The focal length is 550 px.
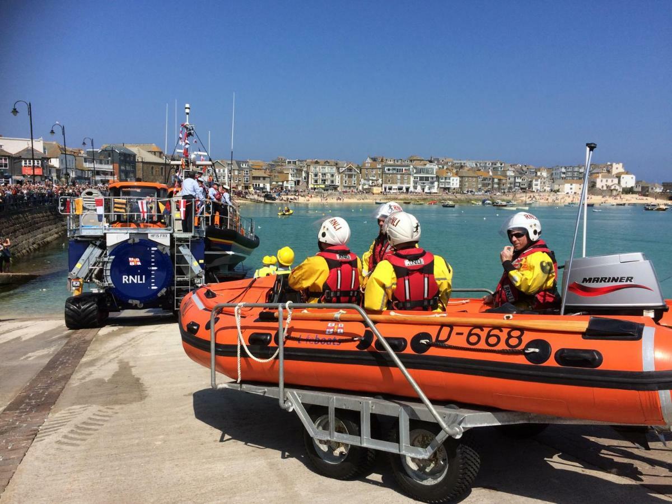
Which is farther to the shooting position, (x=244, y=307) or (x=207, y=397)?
(x=207, y=397)

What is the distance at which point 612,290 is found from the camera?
4.17 metres

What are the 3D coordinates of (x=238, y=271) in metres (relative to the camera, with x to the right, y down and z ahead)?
(-3.89, 0.77, 21.86)

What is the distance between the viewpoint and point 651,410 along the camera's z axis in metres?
3.41

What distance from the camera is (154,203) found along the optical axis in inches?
470

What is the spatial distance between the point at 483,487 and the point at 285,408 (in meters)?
1.66

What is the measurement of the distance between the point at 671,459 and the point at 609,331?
191cm

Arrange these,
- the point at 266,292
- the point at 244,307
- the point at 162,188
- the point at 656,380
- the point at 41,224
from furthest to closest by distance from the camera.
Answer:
the point at 41,224
the point at 162,188
the point at 266,292
the point at 244,307
the point at 656,380

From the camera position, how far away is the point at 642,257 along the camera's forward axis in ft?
13.4

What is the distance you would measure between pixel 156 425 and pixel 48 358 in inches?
146

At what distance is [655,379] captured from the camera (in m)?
3.37

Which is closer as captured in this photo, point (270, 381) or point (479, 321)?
point (479, 321)

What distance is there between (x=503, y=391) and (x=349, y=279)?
1742 millimetres

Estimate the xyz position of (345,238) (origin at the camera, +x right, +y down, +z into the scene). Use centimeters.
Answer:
(9, -13, 509)

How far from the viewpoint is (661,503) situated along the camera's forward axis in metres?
3.88

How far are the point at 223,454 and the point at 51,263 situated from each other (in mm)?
23727

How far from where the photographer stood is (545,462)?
15.2 ft

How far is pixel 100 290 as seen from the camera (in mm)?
11047

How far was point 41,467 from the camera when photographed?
4668 millimetres

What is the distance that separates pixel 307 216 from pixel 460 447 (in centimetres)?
7094

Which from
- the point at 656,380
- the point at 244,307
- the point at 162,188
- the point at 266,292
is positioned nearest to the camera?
the point at 656,380

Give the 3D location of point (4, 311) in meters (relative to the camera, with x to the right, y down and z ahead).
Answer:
(-8.93, 1.61, 14.79)
